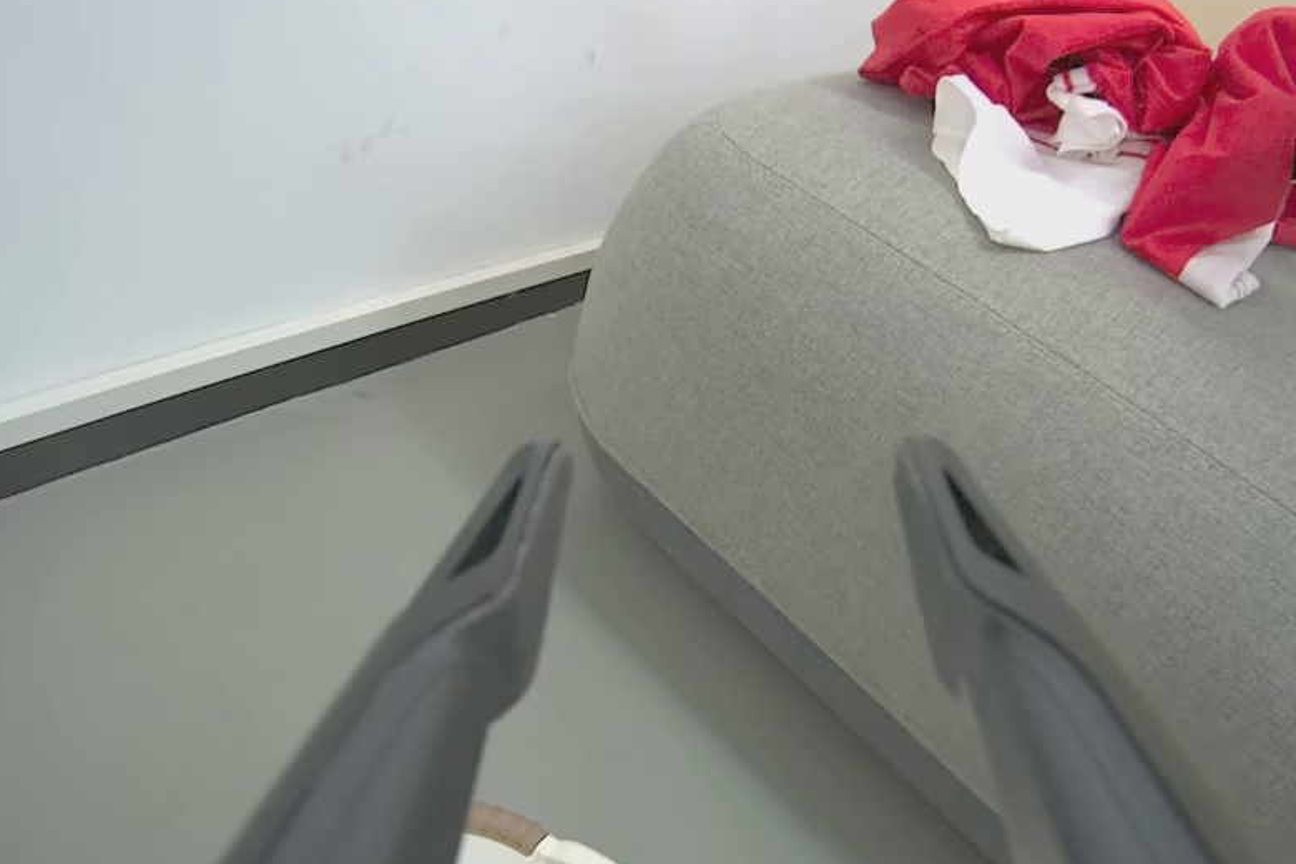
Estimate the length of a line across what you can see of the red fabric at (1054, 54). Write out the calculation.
Physical span ≈ 17.8 cm
Endpoints: (871, 54), (1212, 54)
Apparent span = 1212 − 871 = 341 px
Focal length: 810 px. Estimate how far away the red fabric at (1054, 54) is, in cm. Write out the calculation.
Depth = focal length × physical span ÷ apparent span = 810 × 17.8 ÷ 341 = 42.3 cm
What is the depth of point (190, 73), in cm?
44.7
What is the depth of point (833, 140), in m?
0.444
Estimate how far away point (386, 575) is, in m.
0.551
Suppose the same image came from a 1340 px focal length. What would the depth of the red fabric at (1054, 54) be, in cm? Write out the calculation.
Depth = focal length × physical span ÷ apparent span = 1340 × 17.8 ÷ 341 = 69.9 cm
